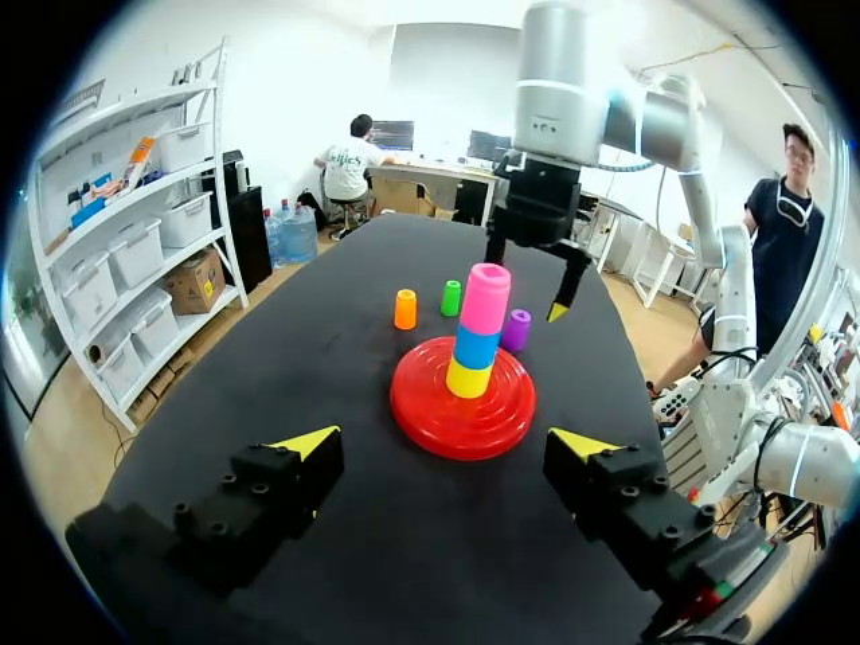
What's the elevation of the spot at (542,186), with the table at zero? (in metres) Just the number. 0.239
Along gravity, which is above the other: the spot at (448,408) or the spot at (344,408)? spot at (448,408)
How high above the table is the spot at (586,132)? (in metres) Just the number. 0.307
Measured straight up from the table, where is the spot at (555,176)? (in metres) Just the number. 0.254
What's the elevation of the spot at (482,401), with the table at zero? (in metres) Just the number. 0.026
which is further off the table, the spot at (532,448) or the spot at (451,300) spot at (451,300)
